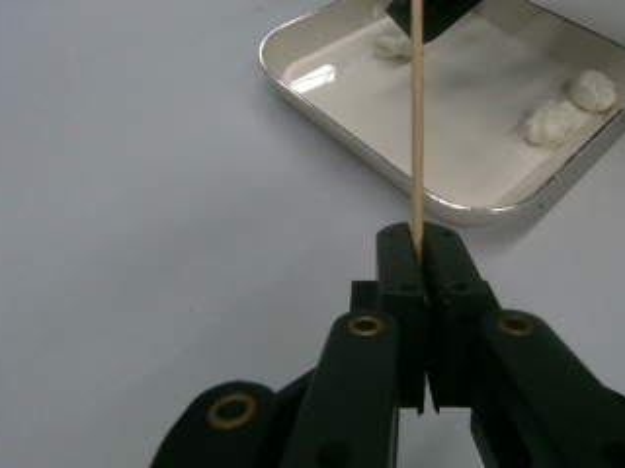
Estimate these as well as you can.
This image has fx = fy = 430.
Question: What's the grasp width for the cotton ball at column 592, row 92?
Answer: 0.020 meters

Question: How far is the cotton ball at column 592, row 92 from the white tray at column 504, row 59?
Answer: 0.053 meters

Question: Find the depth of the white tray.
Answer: 0.235 meters

